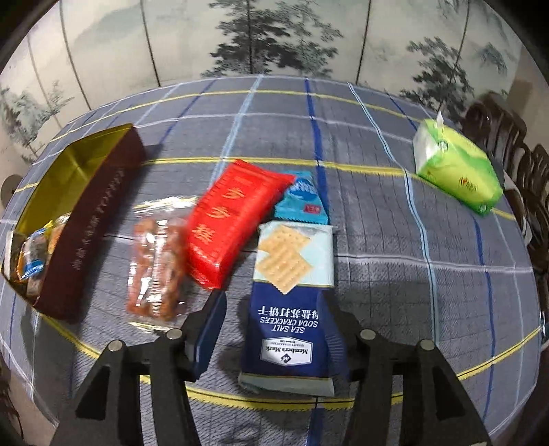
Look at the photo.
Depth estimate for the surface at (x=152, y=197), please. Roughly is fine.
roughly 19 centimetres

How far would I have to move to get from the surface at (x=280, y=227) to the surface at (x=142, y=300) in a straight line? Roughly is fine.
roughly 11 centimetres

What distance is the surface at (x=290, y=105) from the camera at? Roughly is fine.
roughly 29 centimetres

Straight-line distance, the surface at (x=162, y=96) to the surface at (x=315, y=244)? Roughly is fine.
roughly 47 centimetres

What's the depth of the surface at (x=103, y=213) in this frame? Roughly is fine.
roughly 16 centimetres

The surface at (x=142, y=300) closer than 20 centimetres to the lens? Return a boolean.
true

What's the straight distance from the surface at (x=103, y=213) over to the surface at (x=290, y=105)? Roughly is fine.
roughly 30 centimetres

